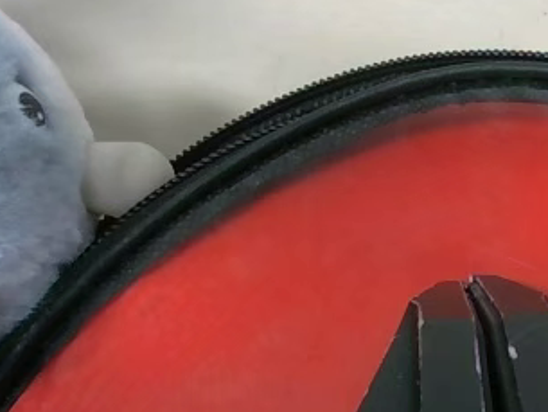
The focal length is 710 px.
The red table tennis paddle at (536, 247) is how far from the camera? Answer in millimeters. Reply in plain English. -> From the viewpoint of this photo, the red table tennis paddle at (536, 247) is 108 millimeters away.
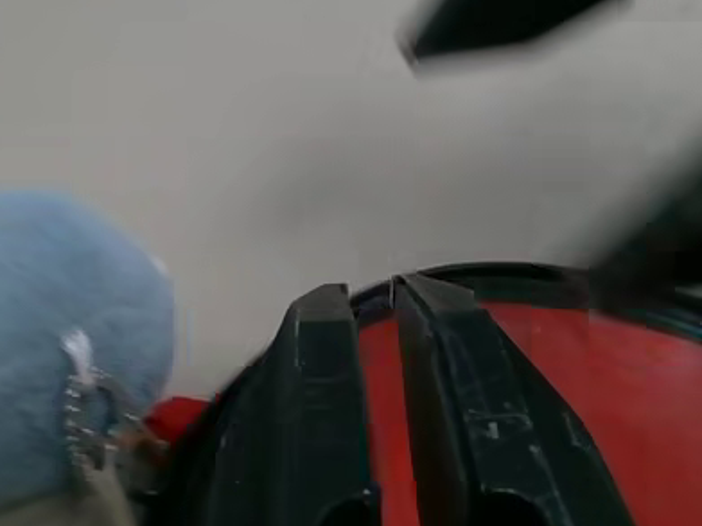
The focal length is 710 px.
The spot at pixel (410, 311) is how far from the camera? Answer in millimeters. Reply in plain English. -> From the viewpoint of this photo, the spot at pixel (410, 311) is 93 millimeters away.
